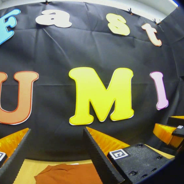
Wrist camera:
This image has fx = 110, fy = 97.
Operator: Less than 1 metre between the lens and the point at (89, 94)?
Robot: yep
Operator: Say the depth of the point at (41, 75). Measure in m. No need to be exact. Use a full sentence.
Robot: The point at (41, 75) lies at roughly 0.44 metres from the camera.
Operator: what's the gap in depth from the point at (69, 96) to the point at (141, 98)
Measure in m. No need to be exact. Use a full sentence.
Robot: The depth offset of the point at (141, 98) relative to the point at (69, 96) is 0.11 metres.
Operator: the depth at the point at (67, 15) in m? No need to be exact. Use a full sentence.
Robot: Relative to the camera, the point at (67, 15) sits at a depth of 0.51 metres.
Operator: Depth to the point at (66, 75), please. Measure in m. No need to be exact. Use a full sentence.
Robot: Along the camera's viewing axis, the point at (66, 75) is 0.47 metres out.
Operator: Find the distance between the point at (83, 48) and the camera. Measure in m. No need to be exact. Use a full sentence.
Robot: The point at (83, 48) is at a depth of 0.51 metres.
